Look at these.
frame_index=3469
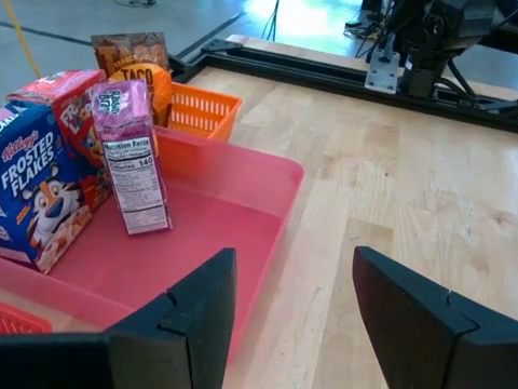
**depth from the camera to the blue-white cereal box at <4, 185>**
The depth of the blue-white cereal box at <4, 185> is 234 mm.

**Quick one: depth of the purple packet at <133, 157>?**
From the viewpoint of this photo, the purple packet at <133, 157> is 264 mm away.

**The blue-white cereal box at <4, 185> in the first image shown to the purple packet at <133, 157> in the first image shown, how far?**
The purple packet at <133, 157> in the first image shown lies at a distance from the blue-white cereal box at <4, 185> in the first image shown of about 85 mm.

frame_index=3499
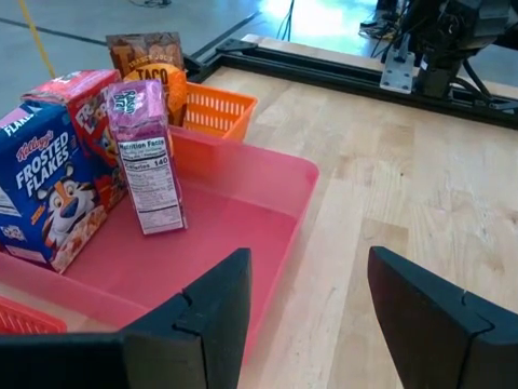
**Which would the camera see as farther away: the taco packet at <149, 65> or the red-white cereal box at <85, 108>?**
From the camera's viewpoint, the farther of the taco packet at <149, 65> and the red-white cereal box at <85, 108> is the taco packet.

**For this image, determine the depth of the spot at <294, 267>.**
The spot at <294, 267> sits 316 mm from the camera.

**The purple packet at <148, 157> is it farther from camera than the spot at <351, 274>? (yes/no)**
No.

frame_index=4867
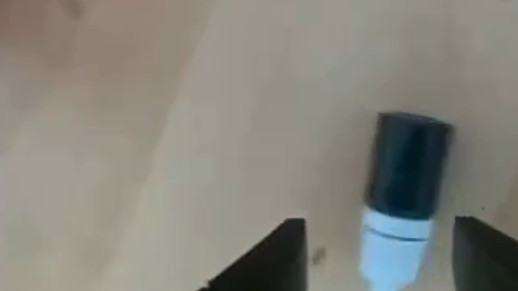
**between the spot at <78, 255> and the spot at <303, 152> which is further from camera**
Between the spot at <78, 255> and the spot at <303, 152>, the greater distance from the camera belongs to the spot at <78, 255>.

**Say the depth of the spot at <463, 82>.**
From the look of it, the spot at <463, 82> is 129 mm from the camera.

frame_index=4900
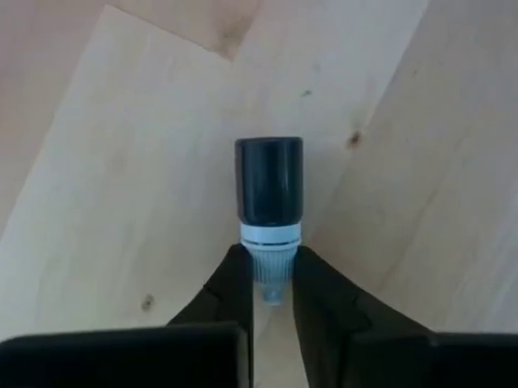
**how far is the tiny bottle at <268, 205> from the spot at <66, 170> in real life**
The distance from the spot at <66, 170> to the tiny bottle at <268, 205> is 66 mm.

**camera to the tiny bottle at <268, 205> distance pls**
From the lens, the tiny bottle at <268, 205> is about 87 mm away.

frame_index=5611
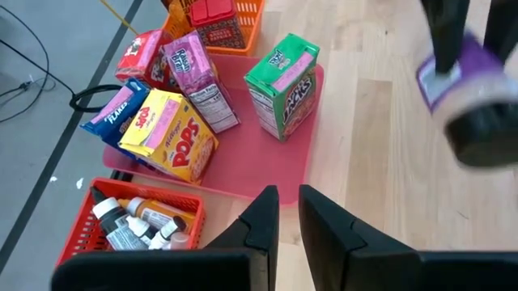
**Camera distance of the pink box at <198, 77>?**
Looking through the camera, the pink box at <198, 77> is about 275 mm away.

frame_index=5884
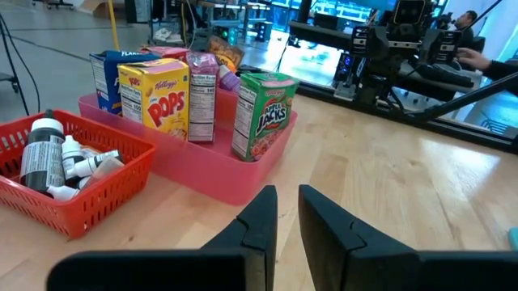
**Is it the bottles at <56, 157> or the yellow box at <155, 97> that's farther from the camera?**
Of the bottles at <56, 157> and the yellow box at <155, 97>, the one sitting further away is the yellow box.

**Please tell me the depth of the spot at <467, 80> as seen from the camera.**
Along the camera's viewing axis, the spot at <467, 80> is 868 mm out.

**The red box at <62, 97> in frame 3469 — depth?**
The red box at <62, 97> in frame 3469 is at a depth of 274 mm.

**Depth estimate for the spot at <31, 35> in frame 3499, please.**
In camera coordinates, the spot at <31, 35> in frame 3499 has a depth of 2857 mm.

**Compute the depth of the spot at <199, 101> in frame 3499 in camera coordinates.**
From the look of it, the spot at <199, 101> in frame 3499 is 451 mm from the camera.

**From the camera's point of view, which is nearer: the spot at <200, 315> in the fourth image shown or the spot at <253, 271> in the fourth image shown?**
From the camera's viewpoint, the closer of the spot at <200, 315> in the fourth image shown and the spot at <253, 271> in the fourth image shown is the spot at <200, 315> in the fourth image shown.

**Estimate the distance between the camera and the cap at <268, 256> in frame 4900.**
The estimated depth of the cap at <268, 256> in frame 4900 from the camera is 90 mm.

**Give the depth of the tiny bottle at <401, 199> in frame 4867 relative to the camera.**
The photo places the tiny bottle at <401, 199> in frame 4867 at a depth of 121 mm.

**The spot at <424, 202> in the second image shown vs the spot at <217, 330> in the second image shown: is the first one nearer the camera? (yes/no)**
No.

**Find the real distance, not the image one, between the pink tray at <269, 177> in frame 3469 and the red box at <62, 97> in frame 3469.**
The distance of the pink tray at <269, 177> in frame 3469 from the red box at <62, 97> in frame 3469 is about 189 mm.

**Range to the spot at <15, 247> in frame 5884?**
The spot at <15, 247> in frame 5884 sits 216 mm from the camera.

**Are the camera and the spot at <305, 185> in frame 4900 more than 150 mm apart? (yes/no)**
No.

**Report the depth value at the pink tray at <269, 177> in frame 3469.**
The pink tray at <269, 177> in frame 3469 lies at roughly 347 mm from the camera.

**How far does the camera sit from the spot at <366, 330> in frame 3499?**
The distance between the camera and the spot at <366, 330> in frame 3499 comes out to 272 mm.

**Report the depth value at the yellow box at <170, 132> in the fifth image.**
The estimated depth of the yellow box at <170, 132> in the fifth image from the camera is 268 mm.

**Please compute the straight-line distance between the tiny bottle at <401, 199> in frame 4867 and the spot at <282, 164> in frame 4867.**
The tiny bottle at <401, 199> in frame 4867 and the spot at <282, 164> in frame 4867 are 37 mm apart.

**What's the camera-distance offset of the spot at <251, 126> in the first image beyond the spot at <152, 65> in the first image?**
How much farther the spot at <251, 126> in the first image is than the spot at <152, 65> in the first image from the camera: 88 mm.

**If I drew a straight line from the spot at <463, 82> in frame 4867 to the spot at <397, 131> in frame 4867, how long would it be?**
The segment joining the spot at <463, 82> in frame 4867 and the spot at <397, 131> in frame 4867 has a length of 24 mm.

